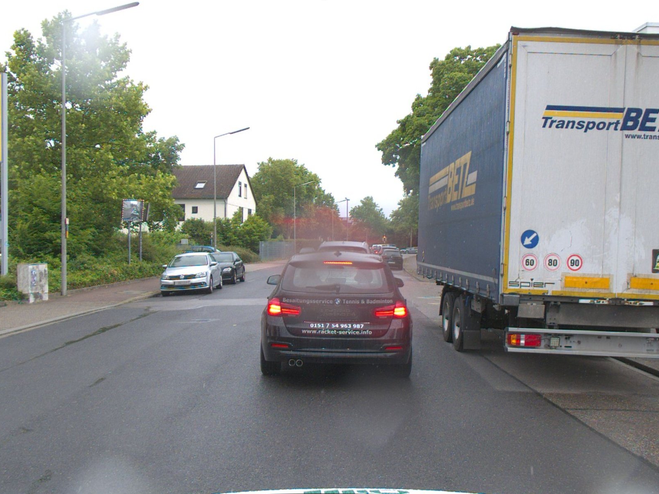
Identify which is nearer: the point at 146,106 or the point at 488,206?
the point at 488,206

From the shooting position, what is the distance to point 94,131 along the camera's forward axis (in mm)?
32469

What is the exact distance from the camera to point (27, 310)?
16581 mm

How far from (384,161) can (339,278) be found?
113 ft

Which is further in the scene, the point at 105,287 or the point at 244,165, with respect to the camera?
the point at 244,165

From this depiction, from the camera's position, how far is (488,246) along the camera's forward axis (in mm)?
7269

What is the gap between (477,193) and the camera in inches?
353

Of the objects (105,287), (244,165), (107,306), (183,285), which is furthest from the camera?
(244,165)

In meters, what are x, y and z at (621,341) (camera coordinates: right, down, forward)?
(3.25, 1.00, 7.45)

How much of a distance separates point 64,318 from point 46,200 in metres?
11.1

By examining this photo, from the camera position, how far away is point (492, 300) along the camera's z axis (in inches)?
356

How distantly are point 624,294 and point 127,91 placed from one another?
2697 centimetres

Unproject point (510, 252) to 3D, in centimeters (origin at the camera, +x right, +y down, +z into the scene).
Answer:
(198, 5, 730)

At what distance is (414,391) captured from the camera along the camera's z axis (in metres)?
6.99

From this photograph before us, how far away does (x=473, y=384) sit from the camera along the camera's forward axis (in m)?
7.51

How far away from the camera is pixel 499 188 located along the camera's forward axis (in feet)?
23.9

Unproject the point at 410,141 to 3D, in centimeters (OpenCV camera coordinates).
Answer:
(458, -567, 3743)

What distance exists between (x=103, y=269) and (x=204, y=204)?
44952mm

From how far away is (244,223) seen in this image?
75520 millimetres

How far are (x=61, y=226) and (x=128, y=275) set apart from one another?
3389mm

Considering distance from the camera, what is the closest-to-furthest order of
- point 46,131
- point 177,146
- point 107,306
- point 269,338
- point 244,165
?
1. point 269,338
2. point 107,306
3. point 46,131
4. point 177,146
5. point 244,165

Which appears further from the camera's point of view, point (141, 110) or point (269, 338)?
point (141, 110)

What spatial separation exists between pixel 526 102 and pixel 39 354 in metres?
7.70
